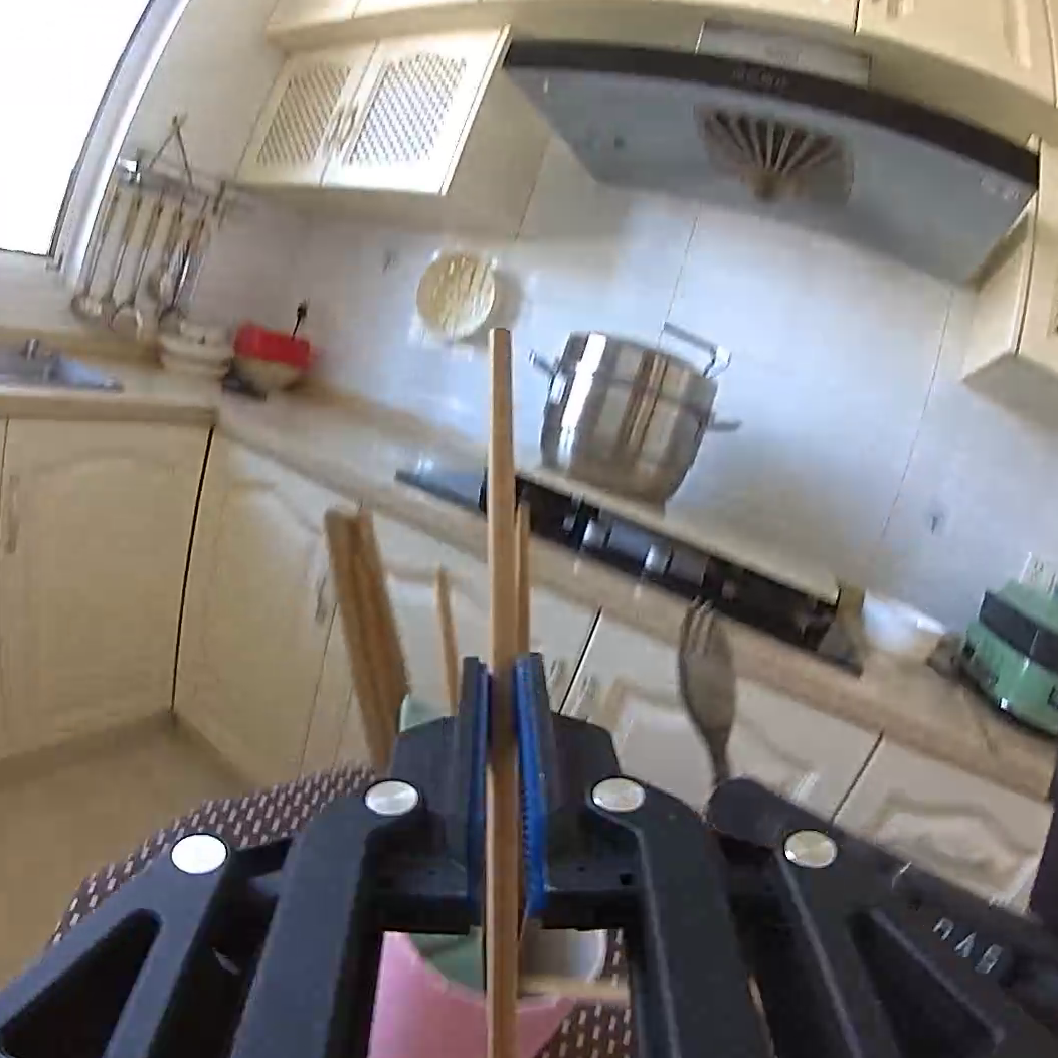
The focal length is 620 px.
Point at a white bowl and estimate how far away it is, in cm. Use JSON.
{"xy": [905, 635], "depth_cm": 75.4}
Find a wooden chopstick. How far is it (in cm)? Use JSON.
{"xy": [503, 852], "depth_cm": 11.5}
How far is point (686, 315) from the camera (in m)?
1.260
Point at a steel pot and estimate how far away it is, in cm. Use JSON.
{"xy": [627, 421], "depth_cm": 97.3}
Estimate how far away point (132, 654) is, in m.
1.114
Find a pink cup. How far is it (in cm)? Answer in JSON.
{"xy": [448, 1020], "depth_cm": 15.6}
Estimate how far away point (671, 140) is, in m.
0.994
